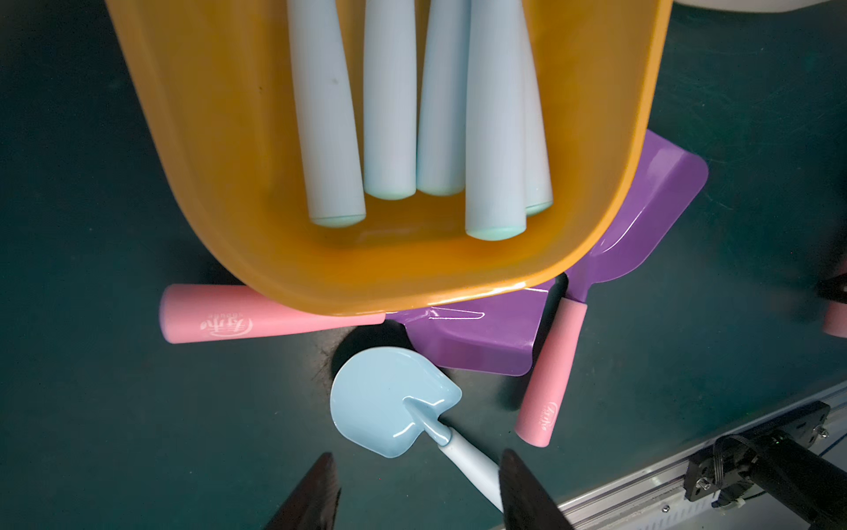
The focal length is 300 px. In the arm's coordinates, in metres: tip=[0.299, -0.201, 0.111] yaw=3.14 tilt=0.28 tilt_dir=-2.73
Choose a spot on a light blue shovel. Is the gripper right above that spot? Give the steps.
Light blue shovel: at (388, 403)
Going straight down, the gripper lands at: (383, 319)
Gap right in the picture ≈ 0.001 m
Gap up in the picture ≈ -0.062 m
Picture right, in the arm's axes = (cos(yaw), sin(yaw)) = (cos(3.14), sin(3.14)) = (-1.000, 0.002)
Picture up, in the arm's axes = (-sin(yaw), cos(yaw)) = (-0.002, -1.000)
Move = gap right × picture right + gap up × picture up = 0.001 × (-1.000, 0.002) + (-0.062) × (-0.002, -1.000) = (-0.001, 0.062) m
New position = tip + move = (0.299, -0.201) + (-0.001, 0.062) = (0.298, -0.139) m
Length of the move = √((-0.001)² + 0.062²) = 0.062 m
Lined up (within 0.02 m)? 0.062 ≥ 0.02, so no
